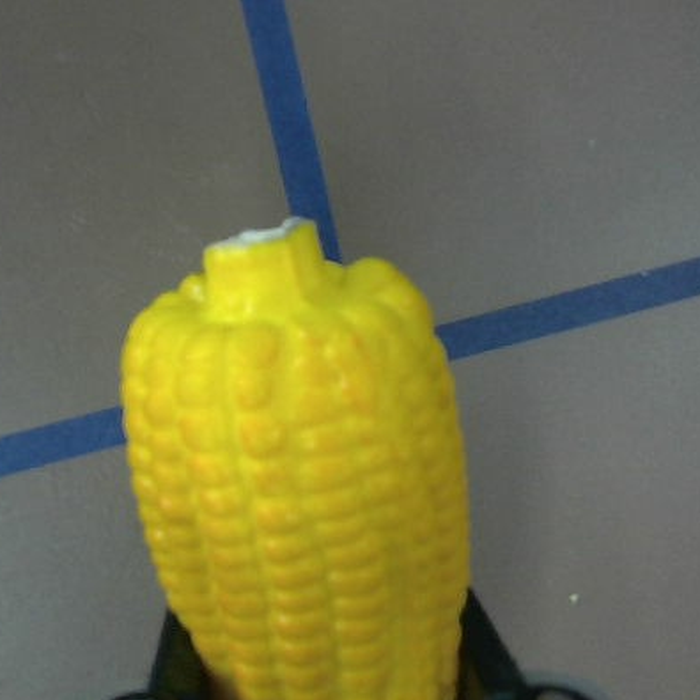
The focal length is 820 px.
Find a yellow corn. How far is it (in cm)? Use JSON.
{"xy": [293, 498], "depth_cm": 10.3}
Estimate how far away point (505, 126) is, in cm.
20.1
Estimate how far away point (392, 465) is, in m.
0.105
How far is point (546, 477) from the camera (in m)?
0.221
